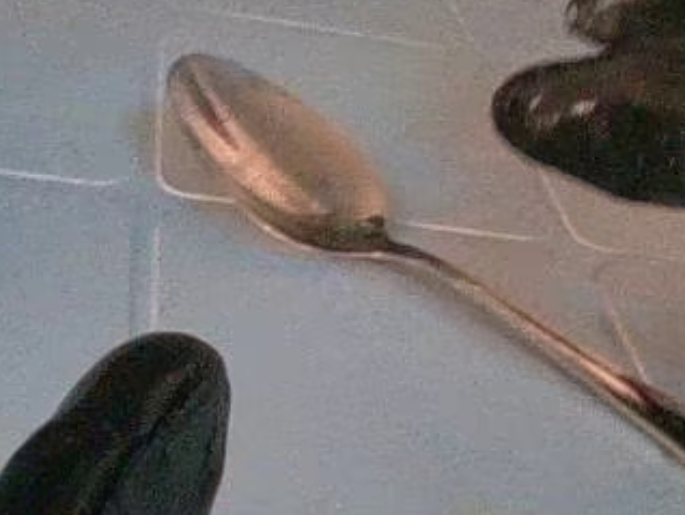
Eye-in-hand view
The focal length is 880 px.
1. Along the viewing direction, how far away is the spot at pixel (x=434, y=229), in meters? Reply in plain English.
The camera is separated from the spot at pixel (x=434, y=229) by 0.231 m.
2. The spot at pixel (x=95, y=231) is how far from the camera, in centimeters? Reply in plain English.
From where the picture was taken, the spot at pixel (x=95, y=231) is about 21.6 cm away.
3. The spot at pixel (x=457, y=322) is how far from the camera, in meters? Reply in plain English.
The distance between the lens and the spot at pixel (x=457, y=322) is 0.203 m.
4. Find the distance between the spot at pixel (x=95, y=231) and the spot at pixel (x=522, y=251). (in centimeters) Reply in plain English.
The 3D distance between the spot at pixel (x=95, y=231) and the spot at pixel (x=522, y=251) comes to 10.7 cm.
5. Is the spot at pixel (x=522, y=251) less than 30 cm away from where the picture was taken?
yep
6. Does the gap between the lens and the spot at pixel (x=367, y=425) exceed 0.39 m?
nope
